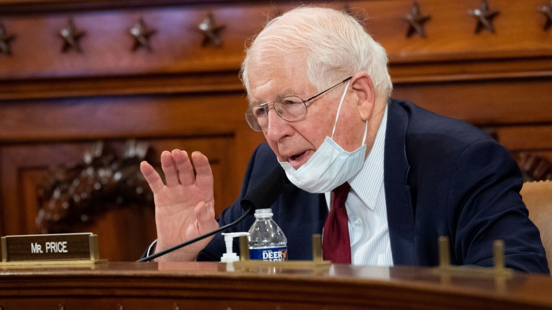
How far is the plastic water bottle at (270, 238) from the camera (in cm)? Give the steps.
Edges: (267, 208), (268, 261)
Physical size across the view ≈ 8.0 cm
Size in the image = √((268 − 267)² + (261 − 208)²) = 53 px
Focal length ≈ 3780 px
Depth = focal length × physical size ÷ size in the image = 3780 × 8.0 ÷ 53 = 570.6 cm
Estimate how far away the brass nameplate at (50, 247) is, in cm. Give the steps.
Edges: (1, 249), (98, 247)
Physical size across the view ≈ 14.1 cm
Size in the image = √((98 − 1)² + (249 − 247)²) = 97 px
Depth = focal length × physical size ÷ size in the image = 3780 × 14.1 ÷ 97 = 549.5 cm
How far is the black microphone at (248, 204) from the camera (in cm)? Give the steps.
Edges: (144, 262), (283, 168)
Physical size across the view ≈ 25.0 cm
Size in the image = √((283 − 144)² + (262 − 168)²) = 168 px
Depth = focal length × physical size ÷ size in the image = 3780 × 25.0 ÷ 168 = 562.5 cm
